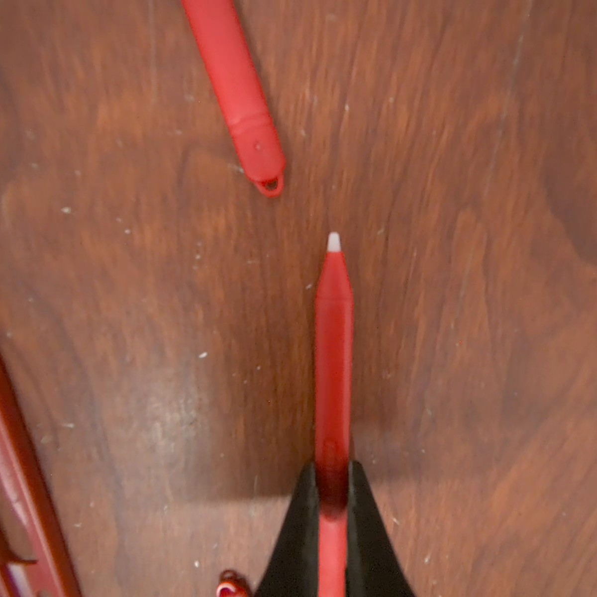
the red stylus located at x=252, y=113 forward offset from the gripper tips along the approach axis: 1.3cm
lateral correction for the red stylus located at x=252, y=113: left
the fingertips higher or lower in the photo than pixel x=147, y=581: higher
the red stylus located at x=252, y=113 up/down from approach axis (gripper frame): up by 8.8cm
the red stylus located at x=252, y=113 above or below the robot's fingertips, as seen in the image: above
